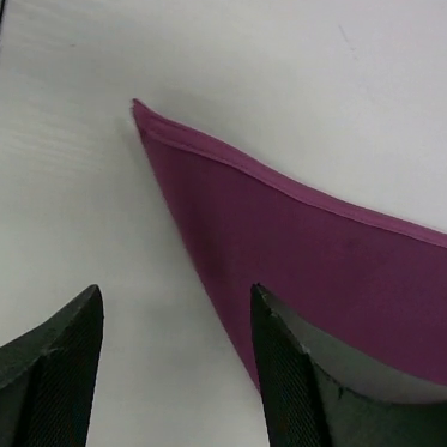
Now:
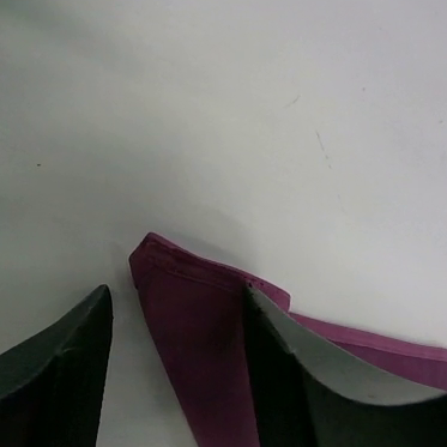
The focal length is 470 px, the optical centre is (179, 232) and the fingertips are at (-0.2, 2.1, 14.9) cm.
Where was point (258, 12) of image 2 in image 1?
out of view
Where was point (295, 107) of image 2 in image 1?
[312, 1]
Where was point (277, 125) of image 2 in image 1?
[292, 17]
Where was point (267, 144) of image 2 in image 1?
[280, 33]
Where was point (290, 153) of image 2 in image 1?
[305, 43]
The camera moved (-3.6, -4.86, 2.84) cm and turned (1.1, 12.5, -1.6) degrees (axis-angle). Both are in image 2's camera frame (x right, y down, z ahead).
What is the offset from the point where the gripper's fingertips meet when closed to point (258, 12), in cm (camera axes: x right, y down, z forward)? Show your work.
In image 1: out of view, so can't triangulate
Depth by eye ≈ 19.5 cm
Right of the camera = (x - centre x) · depth / focal length = (258 - 179) · 19.5 / 470 = 3.3 cm
Down from the camera = (y - centre y) · depth / focal length = (12 - 232) · 19.5 / 470 = -9.1 cm
From the fingertips = (right, down, depth) - fingertips = (3.3, -9.1, 19.5) - (-0.2, 2.1, 14.9) = (3.5, -11.2, 4.6) cm
Is that point where the fingertips would close? no
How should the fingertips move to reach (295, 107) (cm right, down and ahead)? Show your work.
In image 1: (312, 1)
Lens distortion: small
Corrected for the turn = (312, 1) rotated by (-1.1, -12.5, 1.6) degrees = (211, 23)
Shift in x = 211 - 295 = -84 px
Pixels from centre = 211 - 179 = 32 px
Depth = (focal length · move right - pixels from centre · move ahead) / shift = (470 · (-3.6) - 32 · 2.84) / (-84) = (-1692 - 90.88) / (-84) = -1782.88 / (-84) = 21.2 cm
Right of the camera = (x - centre x) · depth / focal length = (295 - 179) · 21.2 / 470 = 5.2 cm
Down from the camera = (y - centre y) · depth / focal length = (107 - 232) · 21.2 / 470 = -5.6 cm
From the fingertips = (right, down, depth) - fingertips = (5.2, -5.6, 21.2) - (-0.2, 2.1, 14.9) = (5.4, -7.7, 6.3) cm
Is that point where the fingertips would close? no
